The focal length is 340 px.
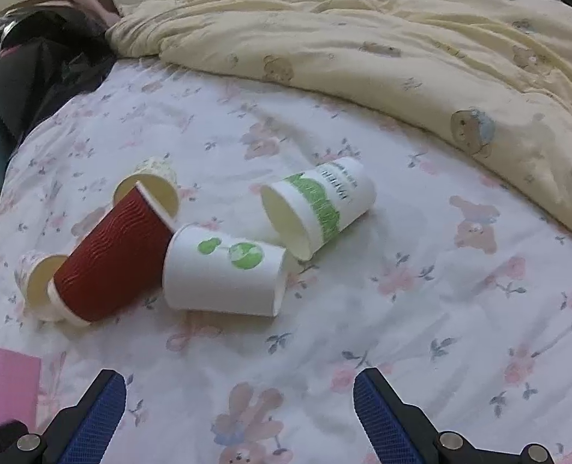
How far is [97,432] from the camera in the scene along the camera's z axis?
0.074 m

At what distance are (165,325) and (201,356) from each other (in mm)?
48

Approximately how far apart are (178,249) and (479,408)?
24.3 centimetres

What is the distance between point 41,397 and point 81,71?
98.9 cm

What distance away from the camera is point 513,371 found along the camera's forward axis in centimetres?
18.8

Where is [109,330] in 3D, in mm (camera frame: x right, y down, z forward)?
(-163, 89, 271)

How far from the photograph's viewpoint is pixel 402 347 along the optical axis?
8.91 inches

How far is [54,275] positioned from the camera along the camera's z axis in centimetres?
25.1

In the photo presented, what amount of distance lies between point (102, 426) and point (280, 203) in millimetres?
208

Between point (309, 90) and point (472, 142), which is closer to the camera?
point (472, 142)

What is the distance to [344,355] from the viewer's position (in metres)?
0.232

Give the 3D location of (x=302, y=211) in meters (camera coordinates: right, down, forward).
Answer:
(0.012, -0.015, 0.249)

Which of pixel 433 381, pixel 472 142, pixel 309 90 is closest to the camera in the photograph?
pixel 433 381

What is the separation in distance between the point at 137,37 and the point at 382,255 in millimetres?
808

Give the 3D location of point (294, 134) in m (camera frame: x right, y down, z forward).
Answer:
(0.012, -0.119, 0.400)

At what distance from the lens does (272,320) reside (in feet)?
0.847

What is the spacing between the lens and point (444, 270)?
25.6 centimetres

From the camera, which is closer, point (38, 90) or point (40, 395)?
point (40, 395)

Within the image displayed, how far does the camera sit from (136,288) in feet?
0.882

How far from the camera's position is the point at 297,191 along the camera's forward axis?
0.257 m

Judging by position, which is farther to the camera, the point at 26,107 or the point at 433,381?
the point at 26,107

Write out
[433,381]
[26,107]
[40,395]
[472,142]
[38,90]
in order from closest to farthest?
[433,381] < [40,395] < [472,142] < [26,107] < [38,90]
